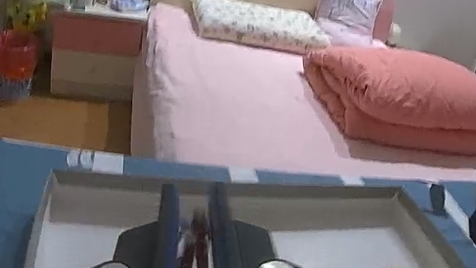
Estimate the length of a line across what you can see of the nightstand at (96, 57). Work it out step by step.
True size ≈ 46.1 cm
Endpoints: (93, 97), (101, 5)
Apparent size = √((101 - 93)² + (97 - 5)²) = 92 px
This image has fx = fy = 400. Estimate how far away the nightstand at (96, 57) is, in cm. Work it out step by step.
Distance from the camera = focal length · true size / apparent size = 400 · 46.1 / 92 = 200.4 cm
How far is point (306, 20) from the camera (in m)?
2.02
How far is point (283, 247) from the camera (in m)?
0.30
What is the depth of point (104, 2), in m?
1.89
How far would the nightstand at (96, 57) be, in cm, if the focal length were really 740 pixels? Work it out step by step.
Distance from the camera = focal length · true size / apparent size = 740 · 46.1 / 92 = 370.8 cm
